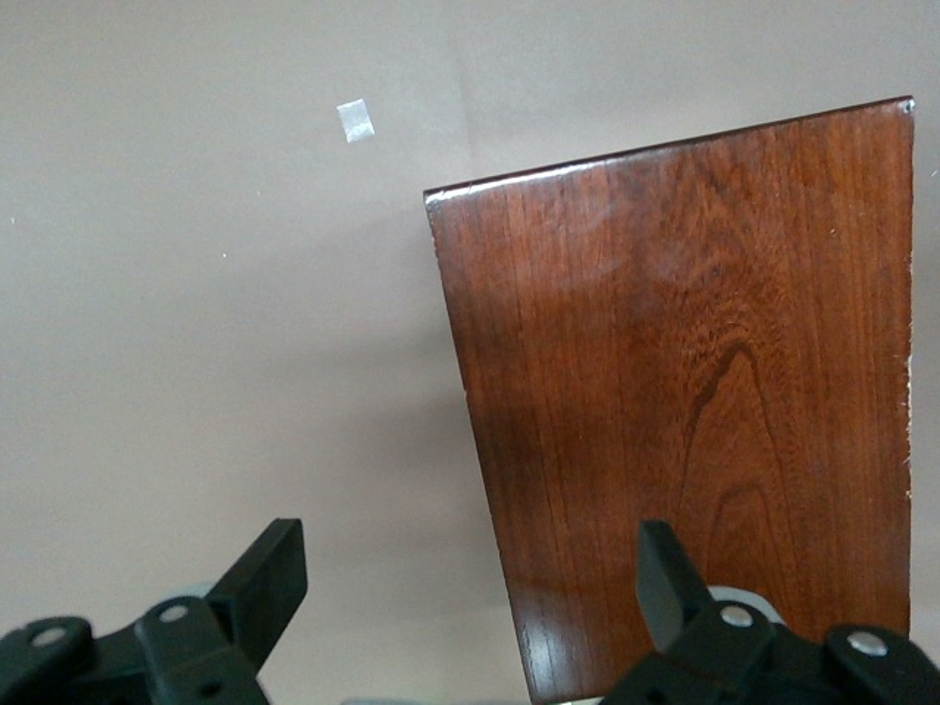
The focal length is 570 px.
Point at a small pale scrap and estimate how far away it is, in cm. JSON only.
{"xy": [354, 113], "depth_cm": 48.2}
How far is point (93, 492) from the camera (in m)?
0.568
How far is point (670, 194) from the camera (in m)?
0.299
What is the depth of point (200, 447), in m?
0.557
